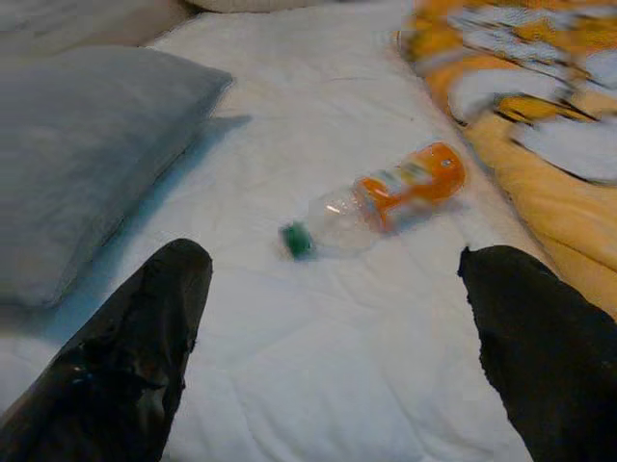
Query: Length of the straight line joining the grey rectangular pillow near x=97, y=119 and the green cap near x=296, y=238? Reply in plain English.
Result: Straight line: 9.4 inches.
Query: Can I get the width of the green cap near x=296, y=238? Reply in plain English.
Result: About 0.9 inches.
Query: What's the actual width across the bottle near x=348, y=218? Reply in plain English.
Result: Best guess: 2.4 inches.
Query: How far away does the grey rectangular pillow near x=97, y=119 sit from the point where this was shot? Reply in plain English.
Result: It's about 15.4 inches away.
